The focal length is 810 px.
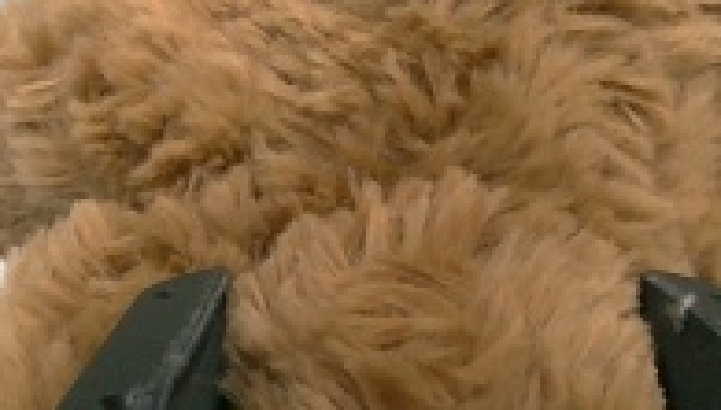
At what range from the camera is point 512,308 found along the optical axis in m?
0.090

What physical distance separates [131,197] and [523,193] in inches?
2.47

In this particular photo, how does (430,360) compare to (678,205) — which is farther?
(678,205)

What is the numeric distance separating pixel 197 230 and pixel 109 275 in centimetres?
1.4

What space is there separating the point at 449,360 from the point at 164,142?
0.061 m

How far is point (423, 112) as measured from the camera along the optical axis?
0.414 ft

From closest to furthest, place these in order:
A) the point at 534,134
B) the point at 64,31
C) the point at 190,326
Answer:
the point at 190,326 < the point at 534,134 < the point at 64,31

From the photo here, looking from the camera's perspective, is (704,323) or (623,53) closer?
(704,323)

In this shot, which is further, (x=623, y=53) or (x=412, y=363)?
(x=623, y=53)

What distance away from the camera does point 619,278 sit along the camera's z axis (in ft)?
0.317

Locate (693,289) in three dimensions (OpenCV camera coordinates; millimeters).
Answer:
(39, 10, 94)

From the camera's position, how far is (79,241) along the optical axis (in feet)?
0.379

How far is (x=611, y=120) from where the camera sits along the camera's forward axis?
0.355 feet

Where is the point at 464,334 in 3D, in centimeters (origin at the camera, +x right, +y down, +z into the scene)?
(1.1, 1.4, 8.8)

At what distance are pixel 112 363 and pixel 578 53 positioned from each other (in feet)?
0.241

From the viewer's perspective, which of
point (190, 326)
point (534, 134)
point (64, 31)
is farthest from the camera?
point (64, 31)

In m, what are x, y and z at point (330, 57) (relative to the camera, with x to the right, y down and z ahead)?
(-0.005, -0.023, 0.128)

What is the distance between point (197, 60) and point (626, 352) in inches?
3.04

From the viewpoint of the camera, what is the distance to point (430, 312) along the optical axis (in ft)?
0.295

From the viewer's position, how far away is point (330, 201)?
0.359 feet

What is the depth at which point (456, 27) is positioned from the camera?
13.0 centimetres

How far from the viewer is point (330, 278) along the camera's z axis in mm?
95
